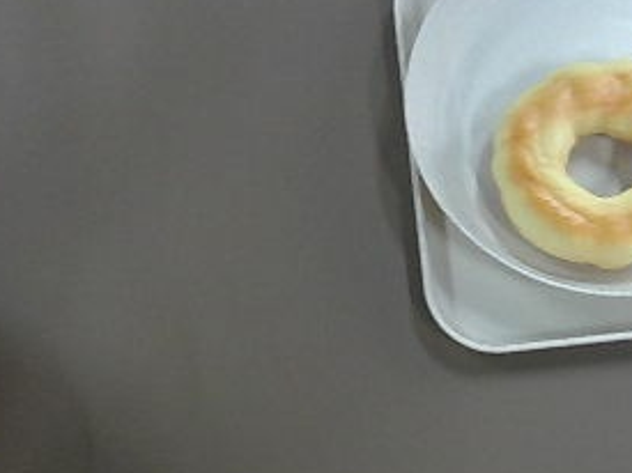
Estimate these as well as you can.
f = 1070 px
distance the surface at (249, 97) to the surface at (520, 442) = 22.5cm
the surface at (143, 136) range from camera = 56.5cm
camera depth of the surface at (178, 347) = 52.6cm
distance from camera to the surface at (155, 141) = 56.4cm
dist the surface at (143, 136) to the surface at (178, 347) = 11.5cm
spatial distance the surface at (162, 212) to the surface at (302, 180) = 7.3cm
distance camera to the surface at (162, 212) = 55.0cm
